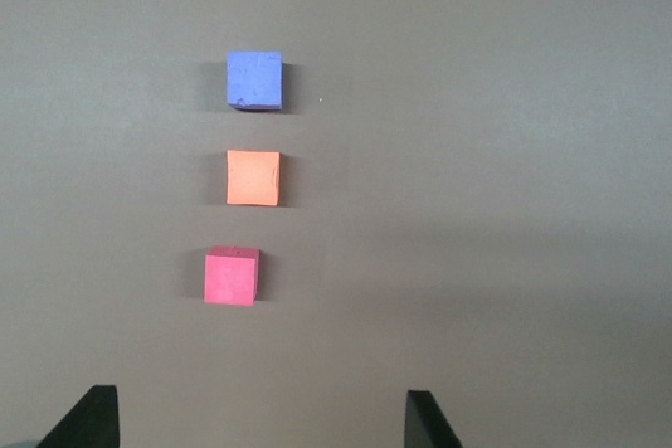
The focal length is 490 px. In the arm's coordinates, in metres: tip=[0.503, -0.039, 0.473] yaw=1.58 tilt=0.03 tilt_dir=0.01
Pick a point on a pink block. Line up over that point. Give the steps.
Pink block: pixel (232, 266)
Spot straight below the gripper: (285, 238)
Gap right in the image: about -0.064 m
Gap up in the image: about -0.024 m
Image right, in the arm's axes = (cos(yaw), sin(yaw)) = (cos(1.58), sin(1.58)) = (-0.009, 1.000)
Image up, in the arm's axes = (-sin(yaw), cos(yaw)) = (-1.000, -0.009)
Move = gap right * image right + gap up * image up = -0.064 * (-0.009, 1.000) + (-0.024) * (-1.000, -0.009) = (0.025, -0.064) m
Goal = tip + move = (0.503, -0.039) + (0.025, -0.064) = (0.528, -0.103) m
Distance to move = sqrt(0.025^2 + (-0.064)^2) = 0.069 m
Lined up before the move (within 0.02 m)? 0.069 >= 0.02, so no
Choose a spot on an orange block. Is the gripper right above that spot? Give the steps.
Orange block: pixel (252, 168)
Spot straight below the gripper: (285, 238)
Gap right in the image: about -0.036 m
Gap up in the image: about 0.091 m
Image right, in the arm's axes = (cos(yaw), sin(yaw)) = (cos(1.58), sin(1.58)) = (-0.009, 1.000)
Image up, in the arm's axes = (-sin(yaw), cos(yaw)) = (-1.000, -0.009)
Move = gap right * image right + gap up * image up = -0.036 * (-0.009, 1.000) + 0.091 * (-1.000, -0.009) = (-0.091, -0.037) m
Goal = tip + move = (0.503, -0.039) + (-0.091, -0.037) = (0.412, -0.076) m
Distance to move = sqrt((-0.091)^2 + (-0.037)^2) = 0.098 m
Lined up (within 0.02 m)? 0.098 >= 0.02, so no
